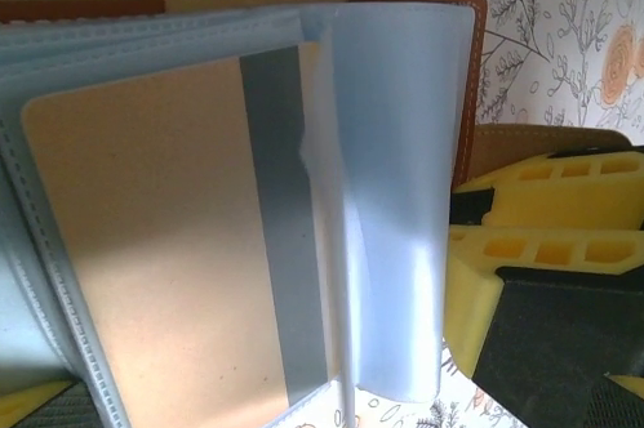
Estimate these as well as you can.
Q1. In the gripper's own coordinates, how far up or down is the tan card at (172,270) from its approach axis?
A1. 0.024 m up.

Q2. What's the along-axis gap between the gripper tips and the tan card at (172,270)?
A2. Approx. 0.009 m.

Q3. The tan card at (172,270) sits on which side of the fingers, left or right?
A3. Left.

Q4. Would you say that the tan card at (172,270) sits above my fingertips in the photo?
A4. Yes.

